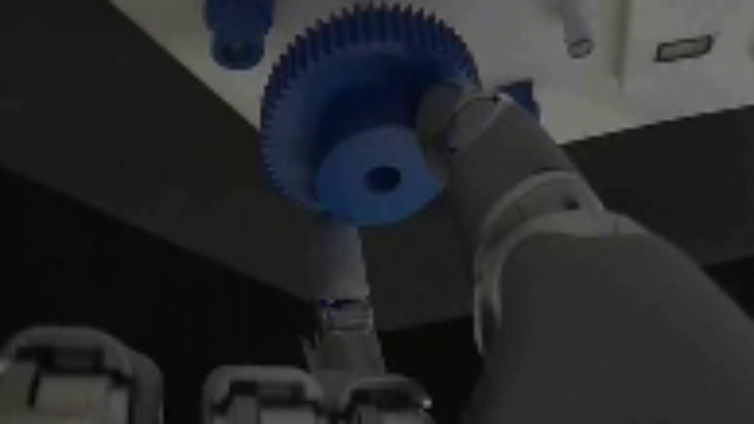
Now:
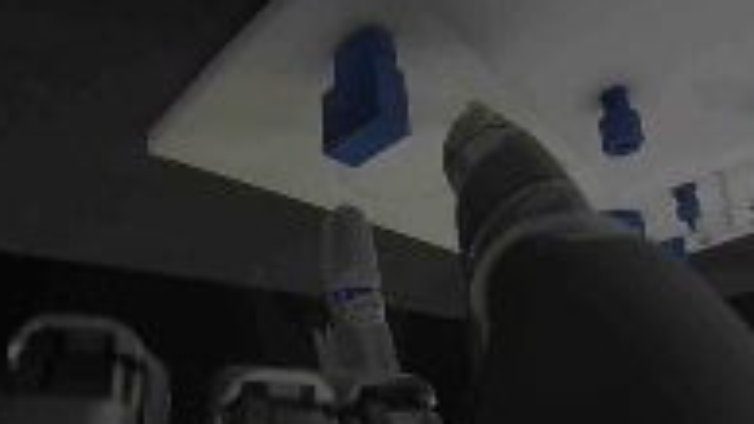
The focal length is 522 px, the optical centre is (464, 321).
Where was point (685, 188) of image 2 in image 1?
out of view
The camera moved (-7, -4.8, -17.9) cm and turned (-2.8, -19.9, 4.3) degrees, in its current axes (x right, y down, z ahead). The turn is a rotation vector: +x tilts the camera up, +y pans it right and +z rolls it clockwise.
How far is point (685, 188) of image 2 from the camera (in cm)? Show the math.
Same point in image 1: out of view, so can't triangulate
Depth by eye ≈ 27.1 cm
